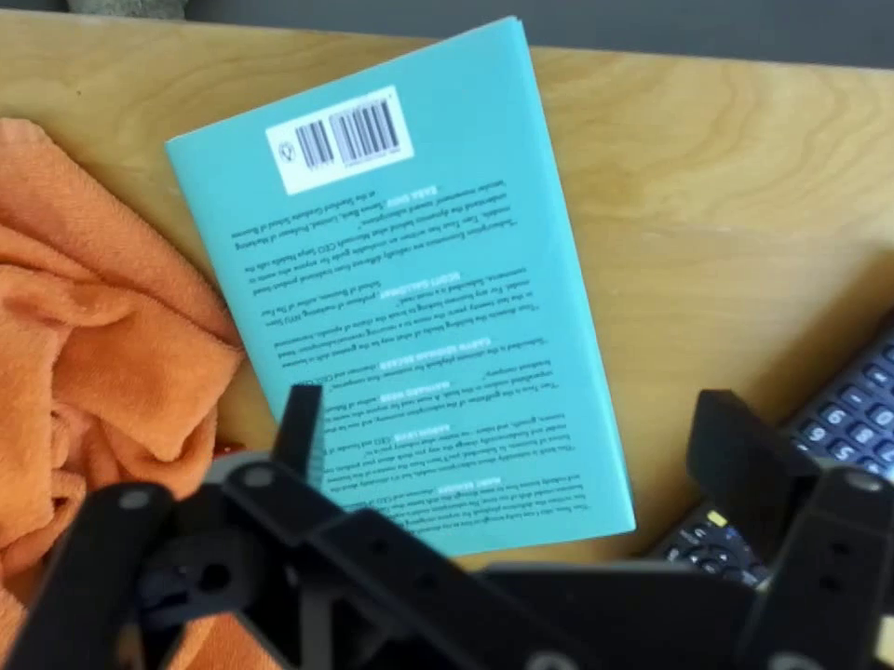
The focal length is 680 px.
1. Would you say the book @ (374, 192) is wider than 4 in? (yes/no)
yes
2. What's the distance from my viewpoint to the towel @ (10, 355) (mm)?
It's roughly 299 mm from the lens.
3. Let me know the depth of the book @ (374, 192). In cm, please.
Its depth is about 28.8 cm.
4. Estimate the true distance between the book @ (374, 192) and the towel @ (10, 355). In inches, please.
Best guess: 6.8 in.
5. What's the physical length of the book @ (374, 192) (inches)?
9.2 in or so.
